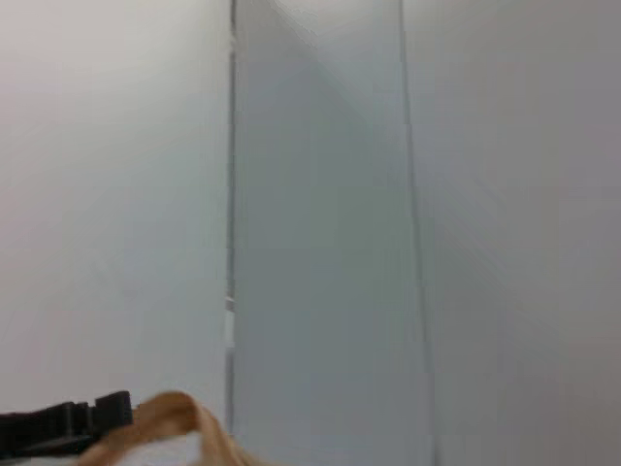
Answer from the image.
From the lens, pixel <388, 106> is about 769 mm away.
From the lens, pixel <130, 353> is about 843 mm away.
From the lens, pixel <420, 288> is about 690 mm away.
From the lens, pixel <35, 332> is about 774 mm away.
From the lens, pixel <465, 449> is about 616 mm away.
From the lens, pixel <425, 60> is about 737 mm away.
